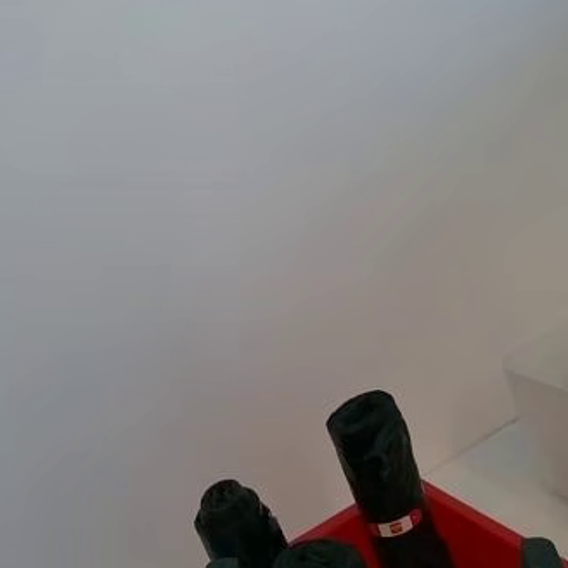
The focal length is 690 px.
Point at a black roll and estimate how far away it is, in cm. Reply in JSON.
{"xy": [367, 426], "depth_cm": 39.5}
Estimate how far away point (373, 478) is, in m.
0.399
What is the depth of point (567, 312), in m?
0.682
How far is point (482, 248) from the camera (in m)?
0.617
